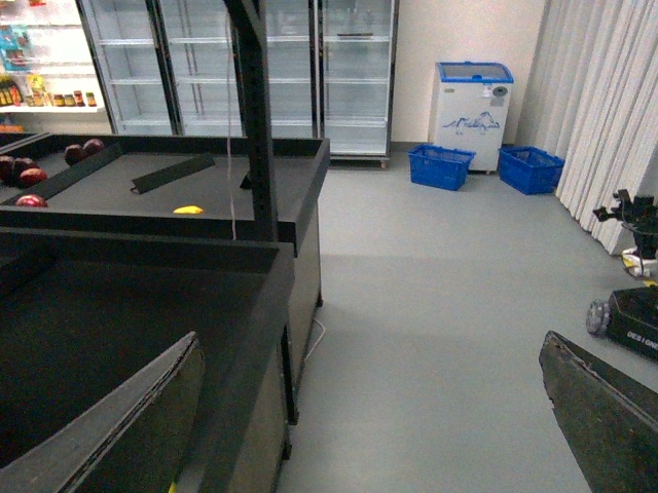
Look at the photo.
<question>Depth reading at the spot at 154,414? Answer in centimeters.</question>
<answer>7.9</answer>
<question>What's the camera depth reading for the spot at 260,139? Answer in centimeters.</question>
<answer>84.0</answer>
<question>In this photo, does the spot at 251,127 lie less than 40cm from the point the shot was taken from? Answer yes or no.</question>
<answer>no</answer>
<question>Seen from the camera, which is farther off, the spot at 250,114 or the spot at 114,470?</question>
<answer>spot at 250,114</answer>
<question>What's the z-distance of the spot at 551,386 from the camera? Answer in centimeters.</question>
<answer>9.4</answer>
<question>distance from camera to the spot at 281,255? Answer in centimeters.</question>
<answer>83.3</answer>
